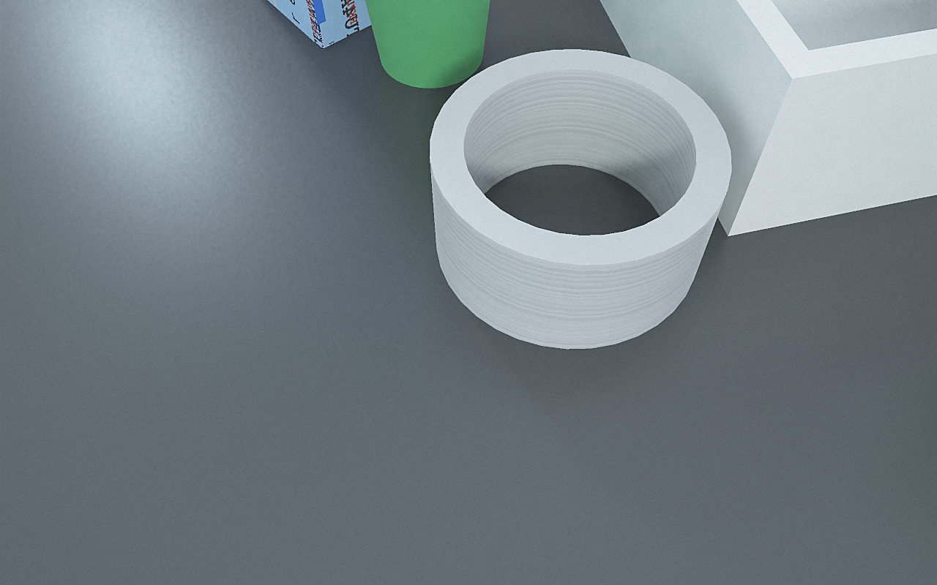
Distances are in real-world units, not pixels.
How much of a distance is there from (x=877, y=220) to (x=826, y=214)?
2.0 cm

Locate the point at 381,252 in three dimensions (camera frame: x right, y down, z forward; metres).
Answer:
(-0.032, -0.015, 0.296)

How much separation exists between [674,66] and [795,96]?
0.261 feet

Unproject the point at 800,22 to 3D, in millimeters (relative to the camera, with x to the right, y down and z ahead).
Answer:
(154, -125, 367)

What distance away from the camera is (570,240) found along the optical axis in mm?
237

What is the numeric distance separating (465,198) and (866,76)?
0.424 feet

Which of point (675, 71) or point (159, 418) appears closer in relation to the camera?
point (159, 418)

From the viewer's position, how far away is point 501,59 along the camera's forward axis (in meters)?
0.359

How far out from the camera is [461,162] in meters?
0.256

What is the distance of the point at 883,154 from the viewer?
279 mm

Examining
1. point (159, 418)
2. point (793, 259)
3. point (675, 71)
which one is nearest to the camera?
point (159, 418)

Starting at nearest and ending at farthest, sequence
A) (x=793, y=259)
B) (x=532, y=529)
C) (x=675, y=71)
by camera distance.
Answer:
1. (x=532, y=529)
2. (x=793, y=259)
3. (x=675, y=71)

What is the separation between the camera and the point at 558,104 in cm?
29.5

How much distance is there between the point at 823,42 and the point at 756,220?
120mm

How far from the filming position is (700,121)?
0.871ft

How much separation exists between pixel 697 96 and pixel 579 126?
0.048 m

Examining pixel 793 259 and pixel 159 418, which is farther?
pixel 793 259

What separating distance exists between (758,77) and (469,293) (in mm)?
118

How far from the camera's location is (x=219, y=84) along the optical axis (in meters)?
0.351

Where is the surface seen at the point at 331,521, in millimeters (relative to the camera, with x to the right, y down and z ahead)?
(-41, 69, 238)

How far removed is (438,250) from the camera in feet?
0.939

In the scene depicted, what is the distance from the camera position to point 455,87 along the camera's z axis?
0.348 metres
